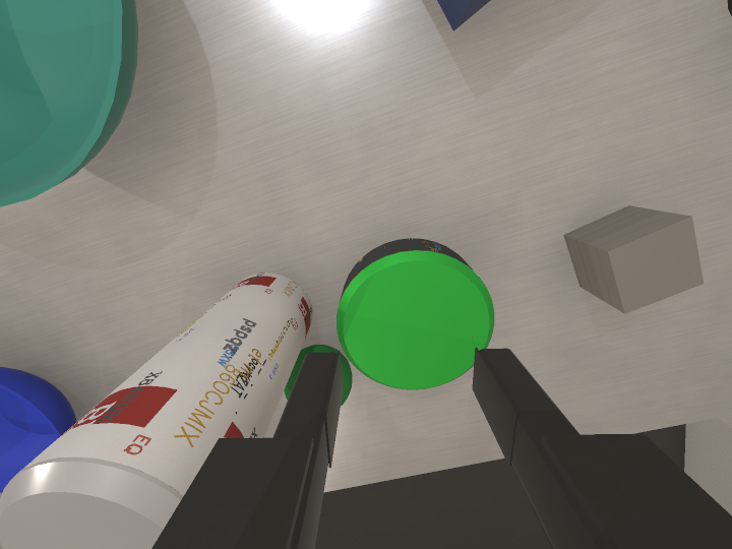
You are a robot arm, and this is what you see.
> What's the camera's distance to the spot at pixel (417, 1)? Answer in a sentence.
The spot at pixel (417, 1) appears at a camera distance of 142 millimetres.
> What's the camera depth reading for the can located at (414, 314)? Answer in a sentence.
The distance between the lens and the can located at (414, 314) is 158 millimetres.
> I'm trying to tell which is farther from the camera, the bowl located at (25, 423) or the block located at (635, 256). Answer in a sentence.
Of the bowl located at (25, 423) and the block located at (635, 256), the camera is farther from the bowl.
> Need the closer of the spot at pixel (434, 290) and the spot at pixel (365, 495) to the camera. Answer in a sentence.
Of the spot at pixel (434, 290) and the spot at pixel (365, 495), the shallower in depth is the spot at pixel (434, 290).
